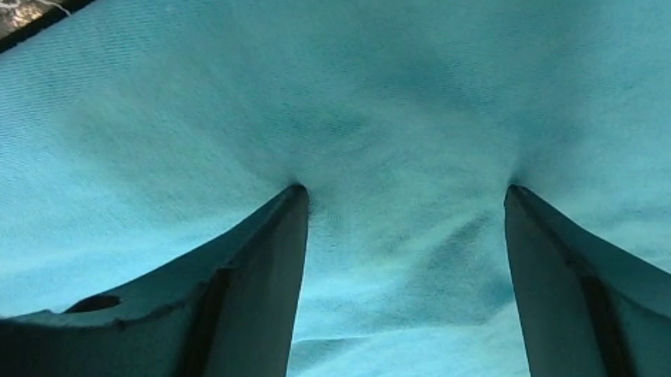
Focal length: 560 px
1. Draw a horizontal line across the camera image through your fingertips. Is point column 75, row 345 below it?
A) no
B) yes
B
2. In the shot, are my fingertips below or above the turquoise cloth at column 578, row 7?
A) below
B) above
A
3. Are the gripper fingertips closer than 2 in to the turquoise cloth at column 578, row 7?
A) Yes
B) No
B
